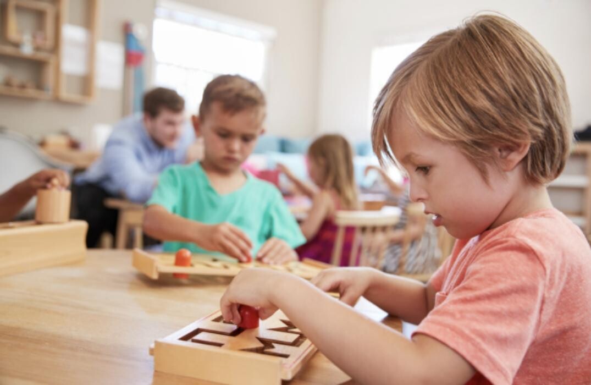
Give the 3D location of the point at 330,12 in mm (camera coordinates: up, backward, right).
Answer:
(2366, -7043, 455)

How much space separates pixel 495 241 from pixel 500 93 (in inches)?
6.2

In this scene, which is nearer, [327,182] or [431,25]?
[327,182]

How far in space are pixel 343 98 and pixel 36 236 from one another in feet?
20.0

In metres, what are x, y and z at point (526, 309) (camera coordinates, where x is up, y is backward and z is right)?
(-0.11, -0.51, 0.22)

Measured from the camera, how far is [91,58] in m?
4.70

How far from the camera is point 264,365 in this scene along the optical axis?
1.73 feet

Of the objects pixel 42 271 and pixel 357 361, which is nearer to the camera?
pixel 357 361

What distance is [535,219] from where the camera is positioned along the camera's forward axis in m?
0.58

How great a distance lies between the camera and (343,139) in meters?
2.80

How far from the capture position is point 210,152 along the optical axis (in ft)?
4.84

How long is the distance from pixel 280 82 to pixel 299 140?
814 mm

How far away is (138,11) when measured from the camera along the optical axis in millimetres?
5035

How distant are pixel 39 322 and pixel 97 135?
3.99 metres

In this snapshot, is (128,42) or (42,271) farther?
(128,42)

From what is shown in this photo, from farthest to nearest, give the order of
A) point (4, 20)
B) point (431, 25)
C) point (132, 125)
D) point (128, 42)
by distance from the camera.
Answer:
1. point (431, 25)
2. point (128, 42)
3. point (4, 20)
4. point (132, 125)

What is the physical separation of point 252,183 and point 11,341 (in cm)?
98

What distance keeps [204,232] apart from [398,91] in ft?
2.06

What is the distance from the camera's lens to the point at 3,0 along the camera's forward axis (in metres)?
4.16

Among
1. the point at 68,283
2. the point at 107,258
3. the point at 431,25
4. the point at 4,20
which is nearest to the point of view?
the point at 68,283

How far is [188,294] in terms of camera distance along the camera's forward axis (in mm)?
927

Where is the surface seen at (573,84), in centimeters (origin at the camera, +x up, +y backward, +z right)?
(101, -503, 261)

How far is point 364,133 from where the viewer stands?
6.62 m
